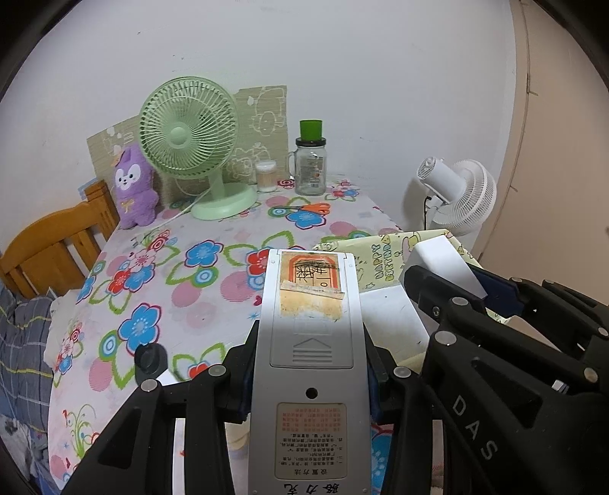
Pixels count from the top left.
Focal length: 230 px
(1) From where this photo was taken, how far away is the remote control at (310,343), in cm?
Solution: The remote control at (310,343) appears at a camera distance of 8.7 cm.
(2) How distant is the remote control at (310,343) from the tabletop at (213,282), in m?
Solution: The 3D distance between the tabletop at (213,282) and the remote control at (310,343) comes to 0.304 m.
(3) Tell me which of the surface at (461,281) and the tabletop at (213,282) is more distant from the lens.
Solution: Of the surface at (461,281) and the tabletop at (213,282), the camera is farther from the tabletop at (213,282).
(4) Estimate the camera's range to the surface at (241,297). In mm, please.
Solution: The depth of the surface at (241,297) is 329 mm.
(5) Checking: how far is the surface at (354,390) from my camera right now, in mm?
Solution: The camera sees the surface at (354,390) at a depth of 75 mm.
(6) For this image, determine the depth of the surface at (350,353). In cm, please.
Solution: The depth of the surface at (350,353) is 8.5 cm.
